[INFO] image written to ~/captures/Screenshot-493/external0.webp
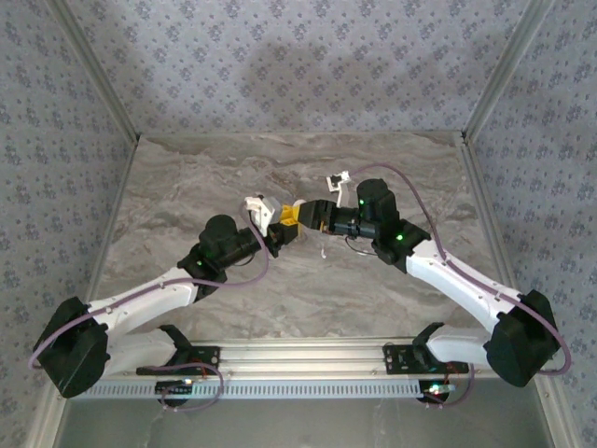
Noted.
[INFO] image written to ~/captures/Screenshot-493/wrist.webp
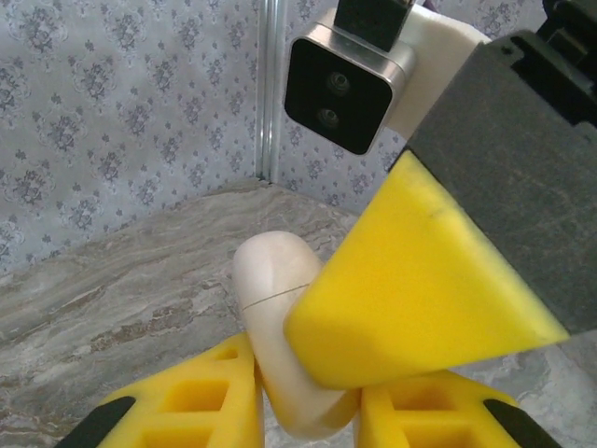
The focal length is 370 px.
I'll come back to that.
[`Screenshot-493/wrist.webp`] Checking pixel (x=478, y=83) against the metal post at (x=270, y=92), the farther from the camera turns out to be the metal post at (x=270, y=92).
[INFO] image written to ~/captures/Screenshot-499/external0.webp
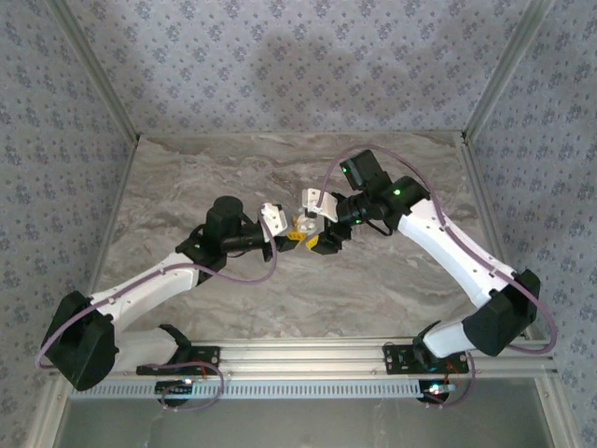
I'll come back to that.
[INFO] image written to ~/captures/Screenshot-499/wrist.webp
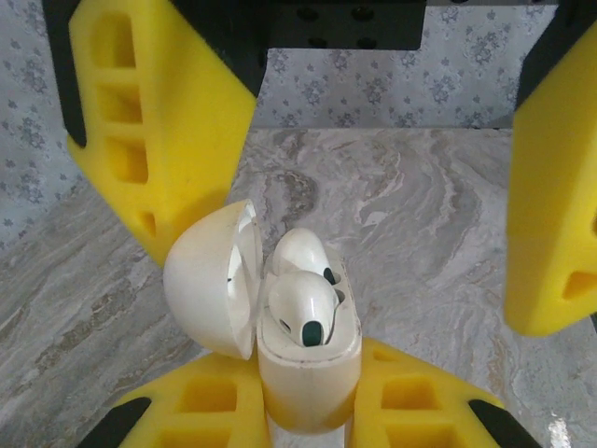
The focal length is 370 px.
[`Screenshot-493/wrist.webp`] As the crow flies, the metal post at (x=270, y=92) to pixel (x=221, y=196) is 0.260 meters.
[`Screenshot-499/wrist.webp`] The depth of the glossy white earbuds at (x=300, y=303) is 0.066 meters.
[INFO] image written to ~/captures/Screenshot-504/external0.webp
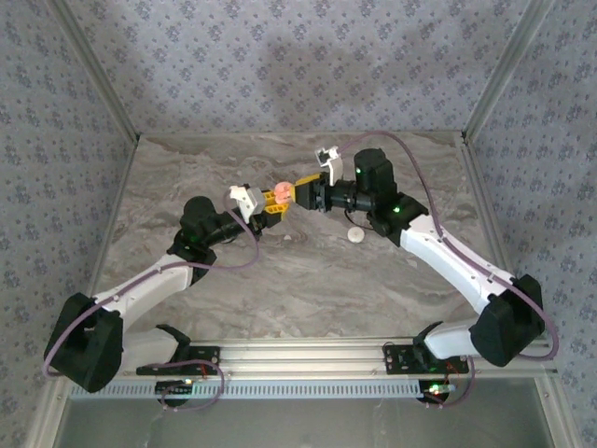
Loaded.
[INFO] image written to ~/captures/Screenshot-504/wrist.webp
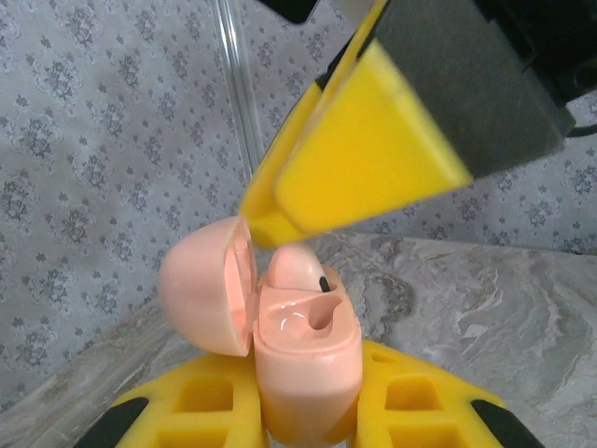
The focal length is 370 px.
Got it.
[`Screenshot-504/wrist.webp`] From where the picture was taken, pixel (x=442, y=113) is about 0.074 meters away.
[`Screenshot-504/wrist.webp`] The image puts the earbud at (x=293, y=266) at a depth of 0.085 meters.
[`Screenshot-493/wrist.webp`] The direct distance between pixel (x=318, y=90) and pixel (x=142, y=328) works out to 0.388 meters.
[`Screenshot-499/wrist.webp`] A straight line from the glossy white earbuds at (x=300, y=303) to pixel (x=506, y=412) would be 0.037 meters long.
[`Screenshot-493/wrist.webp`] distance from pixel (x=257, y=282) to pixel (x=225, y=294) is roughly 0.436 meters
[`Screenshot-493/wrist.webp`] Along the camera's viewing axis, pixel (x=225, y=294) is 0.492 meters out.
